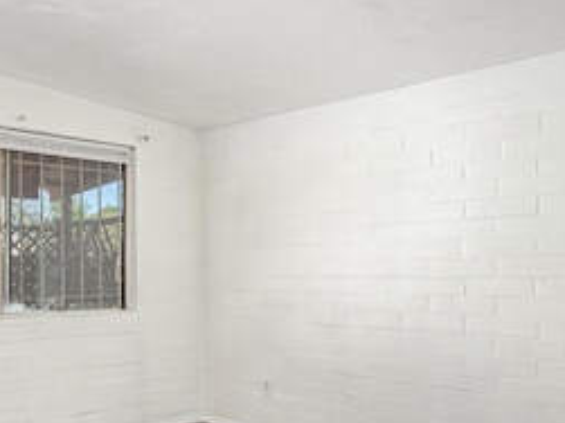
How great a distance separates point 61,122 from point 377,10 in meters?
2.65

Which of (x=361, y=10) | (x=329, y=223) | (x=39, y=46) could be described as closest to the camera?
(x=361, y=10)

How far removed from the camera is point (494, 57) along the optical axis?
413 cm

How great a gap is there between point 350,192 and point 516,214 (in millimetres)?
1258

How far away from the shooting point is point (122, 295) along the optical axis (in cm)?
555

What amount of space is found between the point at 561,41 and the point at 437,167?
1028 millimetres

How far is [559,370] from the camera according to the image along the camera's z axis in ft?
12.7

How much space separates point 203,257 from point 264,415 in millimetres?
1462

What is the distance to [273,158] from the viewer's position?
553cm

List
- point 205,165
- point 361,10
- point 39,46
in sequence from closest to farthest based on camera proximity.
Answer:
point 361,10 → point 39,46 → point 205,165

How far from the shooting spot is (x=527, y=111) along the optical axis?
162 inches

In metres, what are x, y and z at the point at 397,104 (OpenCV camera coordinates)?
(0.76, -0.70, 4.76)

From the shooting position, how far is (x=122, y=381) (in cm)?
534

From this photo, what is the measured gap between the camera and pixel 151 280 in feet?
18.5

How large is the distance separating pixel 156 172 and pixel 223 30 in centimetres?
208

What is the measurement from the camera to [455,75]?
4.44 meters

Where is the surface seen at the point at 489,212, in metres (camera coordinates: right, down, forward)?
(1.23, 0.02, 4.23)

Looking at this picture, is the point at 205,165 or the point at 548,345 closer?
the point at 548,345

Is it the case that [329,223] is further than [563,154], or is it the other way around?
[329,223]

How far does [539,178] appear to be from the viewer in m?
4.03

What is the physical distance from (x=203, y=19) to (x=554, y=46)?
1.91 m

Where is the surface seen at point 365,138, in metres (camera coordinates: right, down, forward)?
(0.57, -0.50, 4.93)

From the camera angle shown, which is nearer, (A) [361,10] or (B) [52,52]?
(A) [361,10]
